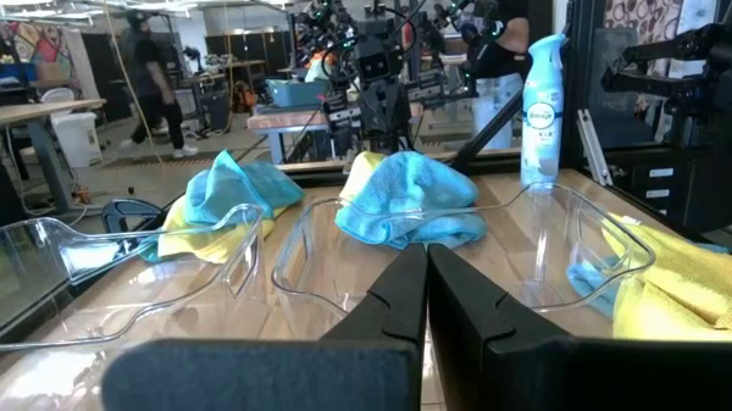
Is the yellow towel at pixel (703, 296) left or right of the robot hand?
right
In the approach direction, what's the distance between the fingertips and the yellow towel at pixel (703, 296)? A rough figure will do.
approximately 13 cm
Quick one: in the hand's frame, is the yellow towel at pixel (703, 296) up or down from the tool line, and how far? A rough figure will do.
10 cm down
